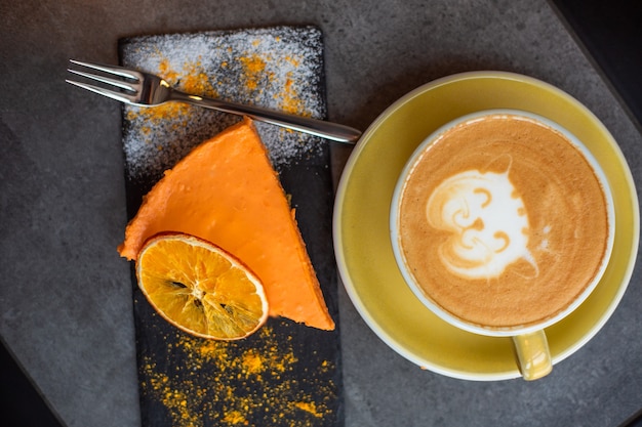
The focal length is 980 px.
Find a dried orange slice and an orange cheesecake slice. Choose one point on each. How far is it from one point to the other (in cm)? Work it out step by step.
Dried orange slice: at (200, 287), depth ≈ 47.4 cm
Orange cheesecake slice: at (237, 219), depth ≈ 48.8 cm
Difference across the image ≈ 3.7 cm
Depth difference = 48.8 - 47.4 = 1.4 cm
Straight-line distance = √(difference across the image² + depth difference²) = √(3.7² + 1.4²) = 4.0 cm
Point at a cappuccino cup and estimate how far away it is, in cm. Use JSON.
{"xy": [503, 226], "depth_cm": 42.8}
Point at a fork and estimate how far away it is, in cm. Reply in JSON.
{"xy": [162, 94], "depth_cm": 48.7}
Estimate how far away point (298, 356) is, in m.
0.506
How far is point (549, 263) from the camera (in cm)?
43.1
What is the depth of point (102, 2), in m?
0.499
